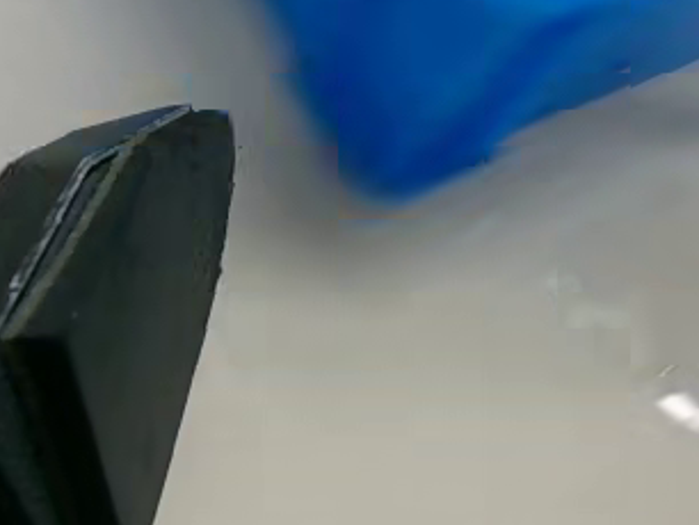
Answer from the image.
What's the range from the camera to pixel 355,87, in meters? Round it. around 0.22 meters
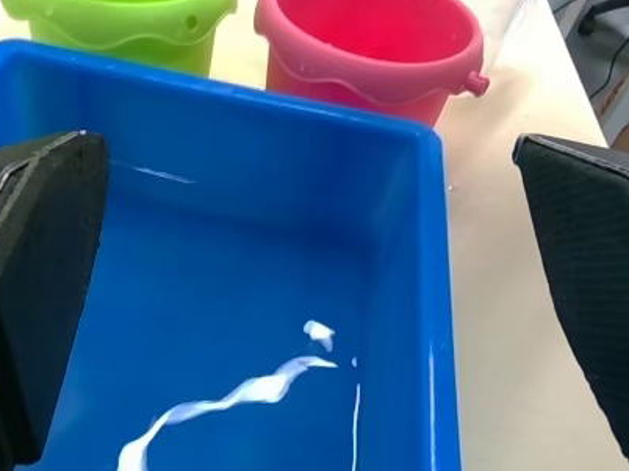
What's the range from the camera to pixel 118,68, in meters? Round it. around 0.25 meters
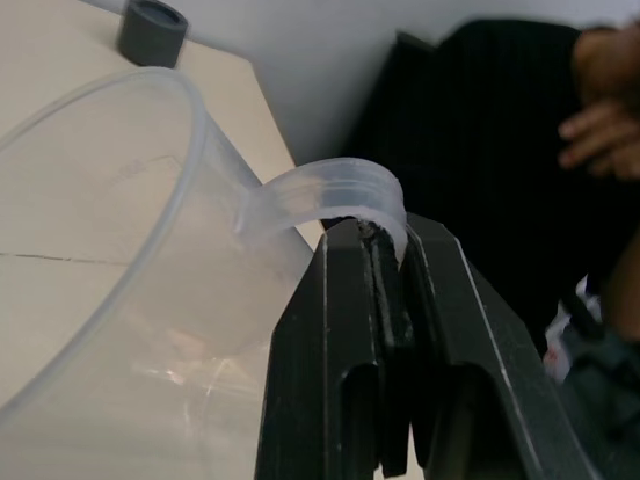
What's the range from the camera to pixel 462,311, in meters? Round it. around 0.06 meters
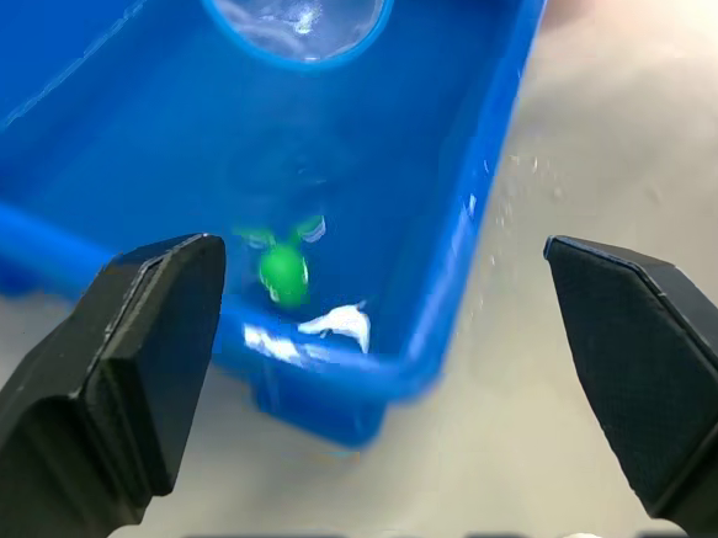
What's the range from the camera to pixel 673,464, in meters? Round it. around 0.06 meters
